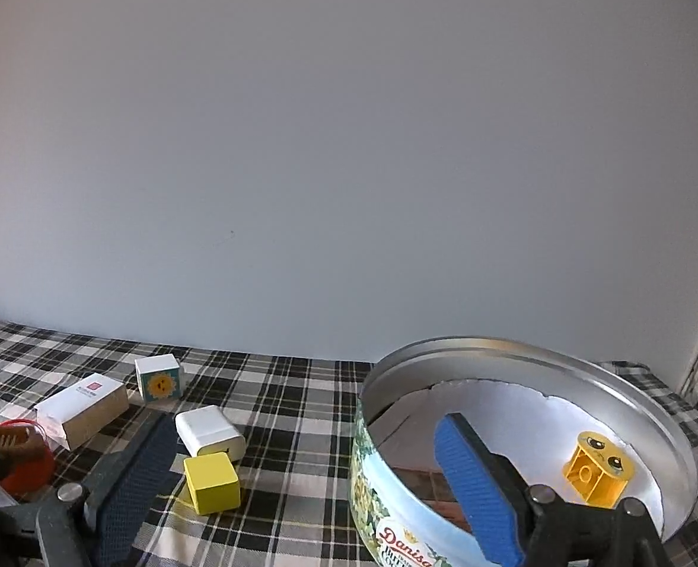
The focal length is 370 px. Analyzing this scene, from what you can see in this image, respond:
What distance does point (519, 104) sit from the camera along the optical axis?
343 millimetres

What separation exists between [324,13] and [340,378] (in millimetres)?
387

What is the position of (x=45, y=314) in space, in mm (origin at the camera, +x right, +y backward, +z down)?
(-411, -370, 32)

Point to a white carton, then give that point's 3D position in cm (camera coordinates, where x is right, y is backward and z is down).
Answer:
[81, 410], at (-19.5, -20.3, 9.1)

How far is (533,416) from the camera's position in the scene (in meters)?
0.297

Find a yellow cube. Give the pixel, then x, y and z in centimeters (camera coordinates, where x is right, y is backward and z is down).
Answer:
(212, 482), at (-7.5, -17.3, 11.2)

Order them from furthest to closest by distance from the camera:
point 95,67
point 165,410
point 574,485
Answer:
point 95,67
point 165,410
point 574,485

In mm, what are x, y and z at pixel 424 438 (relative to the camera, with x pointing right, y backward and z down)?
(62, -265, 120)

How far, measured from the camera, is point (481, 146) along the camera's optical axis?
13.97 inches

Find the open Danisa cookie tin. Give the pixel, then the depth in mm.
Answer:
[425, 548], 124 mm

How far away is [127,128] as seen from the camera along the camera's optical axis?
32.9 centimetres

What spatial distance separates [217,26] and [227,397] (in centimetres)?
38.7

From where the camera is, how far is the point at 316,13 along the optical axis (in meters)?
0.309

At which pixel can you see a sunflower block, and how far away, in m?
(158,379), 0.273 m

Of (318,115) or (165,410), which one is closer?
(165,410)

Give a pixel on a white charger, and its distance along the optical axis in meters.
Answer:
(210, 430), 0.223 meters

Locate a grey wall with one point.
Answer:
(300,145)

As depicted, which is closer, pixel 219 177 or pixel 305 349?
pixel 219 177

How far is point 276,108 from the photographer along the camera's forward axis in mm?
337

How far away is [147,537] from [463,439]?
17.9 cm

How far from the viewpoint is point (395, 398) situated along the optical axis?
30.1 centimetres

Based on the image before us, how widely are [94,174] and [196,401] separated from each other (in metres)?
0.293

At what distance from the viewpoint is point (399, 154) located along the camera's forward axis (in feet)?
1.163
